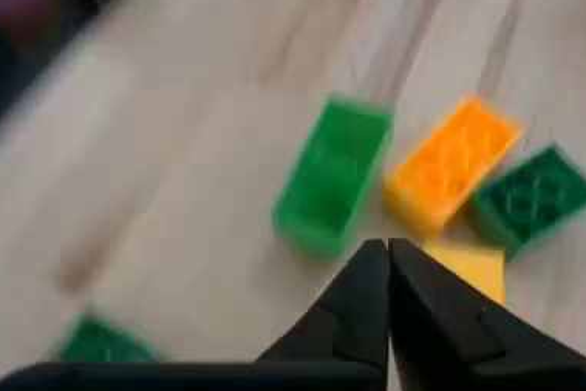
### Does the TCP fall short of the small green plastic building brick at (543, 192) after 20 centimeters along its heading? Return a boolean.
False

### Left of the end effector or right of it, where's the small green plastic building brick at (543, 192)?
Right

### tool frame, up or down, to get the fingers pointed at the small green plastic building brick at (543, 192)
Down

